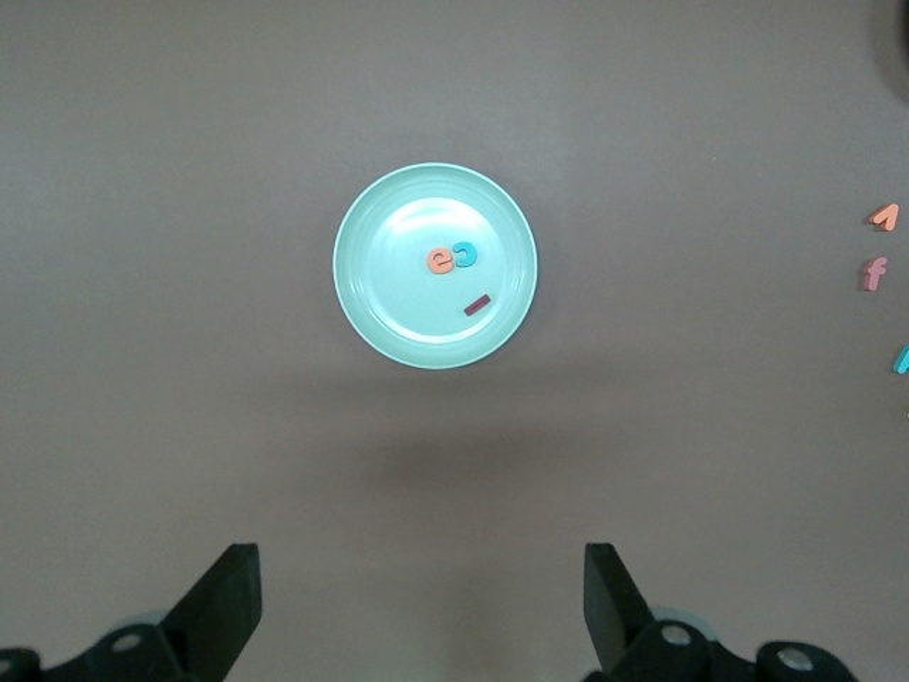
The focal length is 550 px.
Tell me if the tool tip is pointed at the green plate near 389,306 with no more than 40 millimeters of miss.
=> No
How far is the green plate near 389,306 from me, looking through this camera? (in millimeters) A rough figure will do. Digits only.
=> 559
